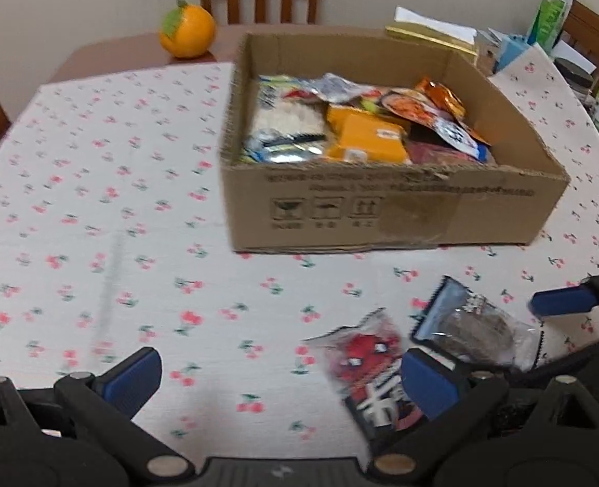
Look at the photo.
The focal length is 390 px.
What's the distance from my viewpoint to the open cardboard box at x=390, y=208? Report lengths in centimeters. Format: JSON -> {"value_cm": 24.4}
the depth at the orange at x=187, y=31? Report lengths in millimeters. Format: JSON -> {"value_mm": 446}
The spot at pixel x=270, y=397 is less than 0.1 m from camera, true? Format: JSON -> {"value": false}
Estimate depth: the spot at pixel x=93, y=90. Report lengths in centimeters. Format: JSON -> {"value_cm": 42.7}
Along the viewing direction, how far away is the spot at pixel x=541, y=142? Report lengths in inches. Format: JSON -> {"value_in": 10.6}
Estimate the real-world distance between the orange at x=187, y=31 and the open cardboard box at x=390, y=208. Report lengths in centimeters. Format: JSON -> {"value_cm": 38.8}
